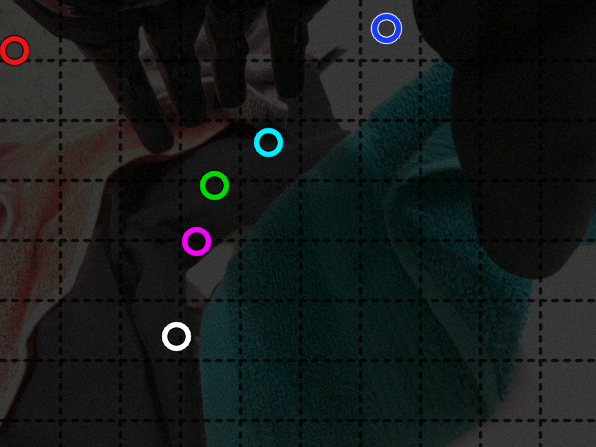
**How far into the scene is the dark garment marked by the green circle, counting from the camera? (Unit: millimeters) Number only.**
257

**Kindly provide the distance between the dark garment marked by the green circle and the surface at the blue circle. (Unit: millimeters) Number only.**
272

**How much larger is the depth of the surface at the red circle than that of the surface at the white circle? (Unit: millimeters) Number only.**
317

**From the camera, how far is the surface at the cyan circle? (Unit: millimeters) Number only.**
320

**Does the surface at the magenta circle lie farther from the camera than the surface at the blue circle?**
no

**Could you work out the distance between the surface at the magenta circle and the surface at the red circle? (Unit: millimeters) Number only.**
495

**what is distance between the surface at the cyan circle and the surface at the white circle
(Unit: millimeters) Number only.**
185

